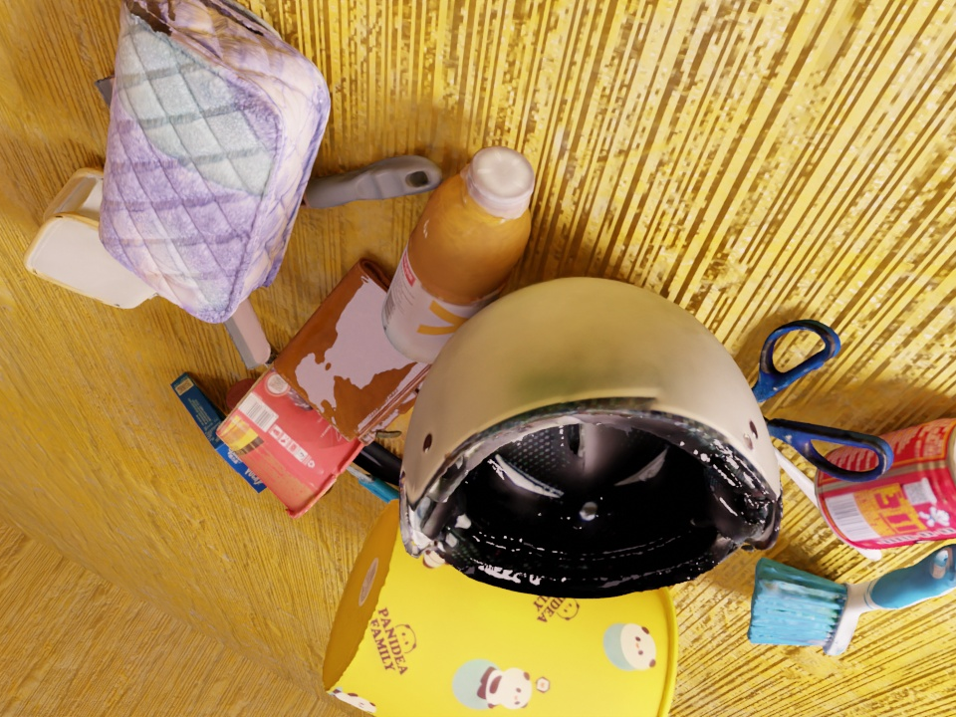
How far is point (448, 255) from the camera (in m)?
0.542
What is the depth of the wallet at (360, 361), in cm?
71.1
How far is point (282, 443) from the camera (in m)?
0.972
